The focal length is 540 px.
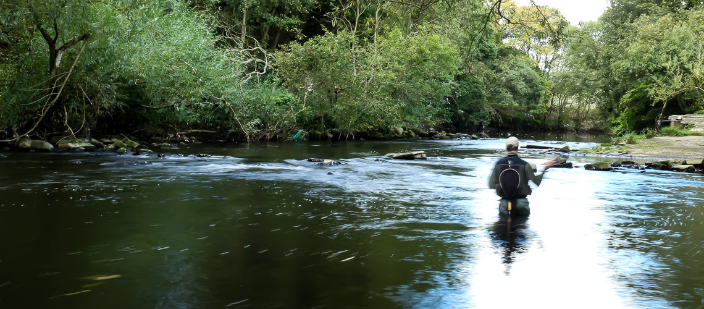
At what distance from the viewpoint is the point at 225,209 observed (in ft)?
32.3

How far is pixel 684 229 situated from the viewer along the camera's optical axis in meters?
8.73

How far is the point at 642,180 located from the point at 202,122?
2306cm

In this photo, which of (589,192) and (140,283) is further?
(589,192)

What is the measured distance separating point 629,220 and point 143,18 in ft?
48.6

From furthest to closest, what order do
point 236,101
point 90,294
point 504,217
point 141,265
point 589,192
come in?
point 236,101 → point 589,192 → point 504,217 → point 141,265 → point 90,294

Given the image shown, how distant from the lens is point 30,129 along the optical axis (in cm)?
2147

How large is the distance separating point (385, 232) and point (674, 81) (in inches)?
1184

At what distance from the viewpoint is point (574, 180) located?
15195 mm

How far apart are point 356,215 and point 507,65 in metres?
48.6

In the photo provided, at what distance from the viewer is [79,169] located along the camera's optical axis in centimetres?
1552

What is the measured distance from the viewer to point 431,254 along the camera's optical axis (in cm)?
688

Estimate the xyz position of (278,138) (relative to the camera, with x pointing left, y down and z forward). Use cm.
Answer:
(466, -104, 3434)

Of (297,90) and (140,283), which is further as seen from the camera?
(297,90)

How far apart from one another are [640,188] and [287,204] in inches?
354

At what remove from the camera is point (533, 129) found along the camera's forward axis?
63.2m

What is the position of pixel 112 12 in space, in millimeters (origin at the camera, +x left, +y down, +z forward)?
(8318, -4948, 18750)

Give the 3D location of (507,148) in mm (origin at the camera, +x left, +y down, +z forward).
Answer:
(-2382, -99, 8273)

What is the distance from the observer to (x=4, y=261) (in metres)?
6.09

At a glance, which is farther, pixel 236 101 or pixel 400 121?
pixel 400 121

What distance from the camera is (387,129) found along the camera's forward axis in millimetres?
40312

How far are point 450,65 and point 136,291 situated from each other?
37208 millimetres

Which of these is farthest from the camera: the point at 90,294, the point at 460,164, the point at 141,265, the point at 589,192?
the point at 460,164
